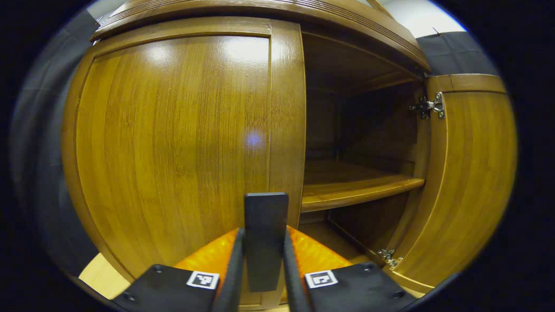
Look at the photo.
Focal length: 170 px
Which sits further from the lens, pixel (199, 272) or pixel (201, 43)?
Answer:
pixel (201, 43)
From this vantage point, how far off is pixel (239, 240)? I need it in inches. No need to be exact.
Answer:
5 inches
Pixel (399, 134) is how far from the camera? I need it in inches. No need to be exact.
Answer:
12 inches
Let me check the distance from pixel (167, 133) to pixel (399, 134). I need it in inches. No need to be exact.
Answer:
16 inches
